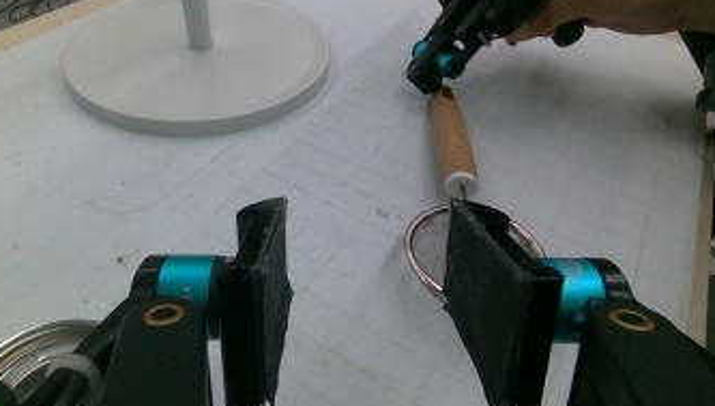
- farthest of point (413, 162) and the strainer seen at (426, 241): point (413, 162)
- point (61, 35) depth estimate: 384 mm
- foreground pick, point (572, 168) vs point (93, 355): point (93, 355)
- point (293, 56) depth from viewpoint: 372 mm
